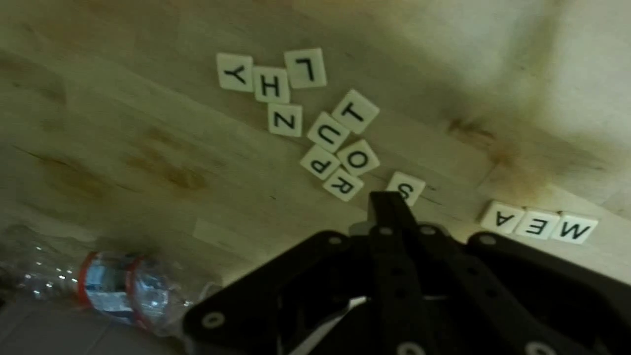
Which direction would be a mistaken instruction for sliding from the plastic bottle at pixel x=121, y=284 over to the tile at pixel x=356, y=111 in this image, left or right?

Left

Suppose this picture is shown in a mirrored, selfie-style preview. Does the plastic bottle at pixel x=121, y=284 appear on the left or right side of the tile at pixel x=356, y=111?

Right

